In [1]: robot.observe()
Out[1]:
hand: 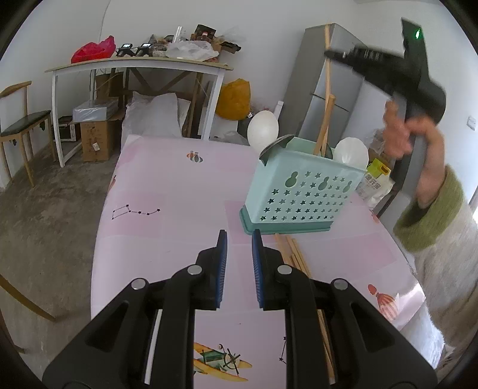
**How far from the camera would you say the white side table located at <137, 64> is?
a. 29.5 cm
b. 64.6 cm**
b

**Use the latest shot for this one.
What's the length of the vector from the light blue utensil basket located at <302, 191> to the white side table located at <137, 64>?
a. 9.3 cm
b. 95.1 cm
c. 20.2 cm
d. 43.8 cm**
b

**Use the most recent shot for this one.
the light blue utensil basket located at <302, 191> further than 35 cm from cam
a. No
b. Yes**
a

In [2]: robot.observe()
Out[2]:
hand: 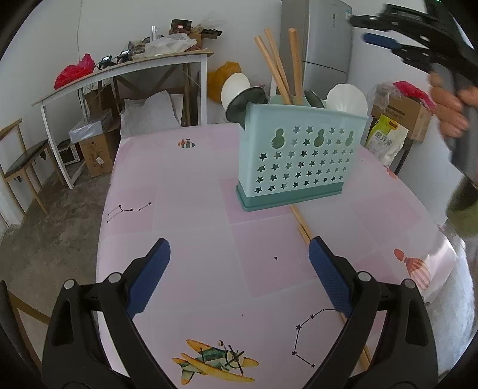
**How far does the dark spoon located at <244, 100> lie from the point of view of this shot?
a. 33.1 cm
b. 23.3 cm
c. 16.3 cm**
c

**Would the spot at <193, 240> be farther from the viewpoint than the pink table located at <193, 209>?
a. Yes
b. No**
b

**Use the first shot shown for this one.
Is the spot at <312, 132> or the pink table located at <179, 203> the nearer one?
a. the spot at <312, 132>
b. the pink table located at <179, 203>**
b

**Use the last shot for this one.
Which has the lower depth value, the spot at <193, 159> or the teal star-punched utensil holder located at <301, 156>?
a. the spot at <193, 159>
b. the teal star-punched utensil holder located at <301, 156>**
b

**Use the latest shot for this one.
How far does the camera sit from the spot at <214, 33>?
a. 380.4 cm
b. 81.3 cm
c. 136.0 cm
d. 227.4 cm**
c

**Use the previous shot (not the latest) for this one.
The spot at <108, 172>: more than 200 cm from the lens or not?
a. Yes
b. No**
b

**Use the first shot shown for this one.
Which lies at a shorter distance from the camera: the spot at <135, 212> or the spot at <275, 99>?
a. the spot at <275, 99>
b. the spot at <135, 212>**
b

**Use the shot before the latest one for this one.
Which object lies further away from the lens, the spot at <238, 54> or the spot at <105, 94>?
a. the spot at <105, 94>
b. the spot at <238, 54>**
b

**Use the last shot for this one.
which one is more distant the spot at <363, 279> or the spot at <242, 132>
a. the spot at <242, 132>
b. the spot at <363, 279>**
a

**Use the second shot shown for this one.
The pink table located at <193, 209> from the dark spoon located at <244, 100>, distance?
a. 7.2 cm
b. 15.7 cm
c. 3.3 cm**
b

